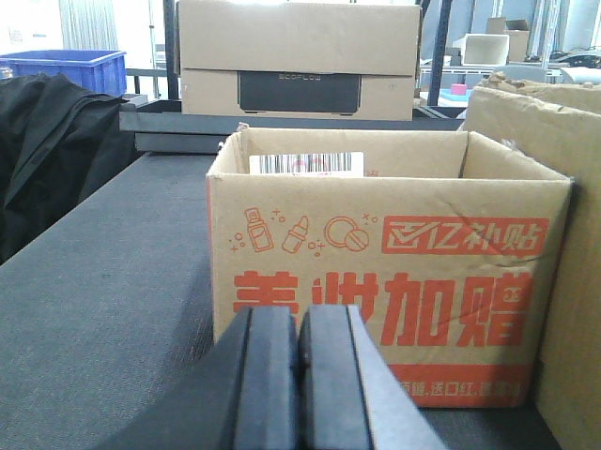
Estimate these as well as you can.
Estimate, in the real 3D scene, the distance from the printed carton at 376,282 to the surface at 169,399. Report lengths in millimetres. The distance is about 215 millimetres.
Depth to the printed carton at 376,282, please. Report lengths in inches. Estimated at 10.8 inches.
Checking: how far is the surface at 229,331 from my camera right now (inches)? The camera is 3.7 inches from the surface at 229,331.
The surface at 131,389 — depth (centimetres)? 31.6 centimetres.
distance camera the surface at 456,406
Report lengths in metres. It's roughly 0.310 metres from the lens.
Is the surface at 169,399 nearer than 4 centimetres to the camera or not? No.
